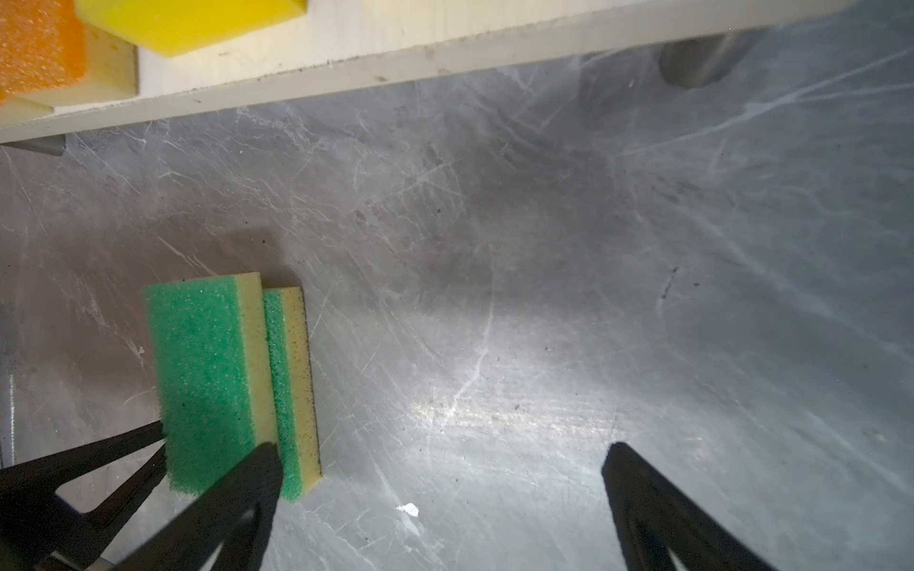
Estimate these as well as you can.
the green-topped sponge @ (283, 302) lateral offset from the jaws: 8.9 cm left
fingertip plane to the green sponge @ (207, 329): 7.8 cm
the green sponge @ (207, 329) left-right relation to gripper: left
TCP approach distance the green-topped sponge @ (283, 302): 9.3 cm
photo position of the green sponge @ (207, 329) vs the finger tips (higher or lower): higher
